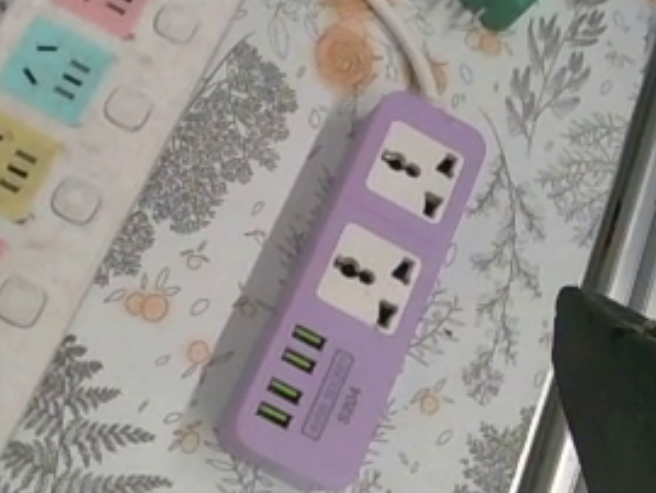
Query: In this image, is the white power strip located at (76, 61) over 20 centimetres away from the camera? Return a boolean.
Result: true
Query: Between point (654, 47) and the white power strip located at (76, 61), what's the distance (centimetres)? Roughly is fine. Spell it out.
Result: twenty-nine centimetres
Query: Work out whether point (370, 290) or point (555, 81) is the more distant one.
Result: point (555, 81)
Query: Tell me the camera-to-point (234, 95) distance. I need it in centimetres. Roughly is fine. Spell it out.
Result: forty centimetres
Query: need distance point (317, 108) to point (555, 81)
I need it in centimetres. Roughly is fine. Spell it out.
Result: twelve centimetres
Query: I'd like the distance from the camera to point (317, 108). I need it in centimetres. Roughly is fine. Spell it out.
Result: forty-one centimetres
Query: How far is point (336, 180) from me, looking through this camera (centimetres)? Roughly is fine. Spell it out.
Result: thirty-nine centimetres
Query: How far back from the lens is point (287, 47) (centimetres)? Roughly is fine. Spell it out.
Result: forty-two centimetres
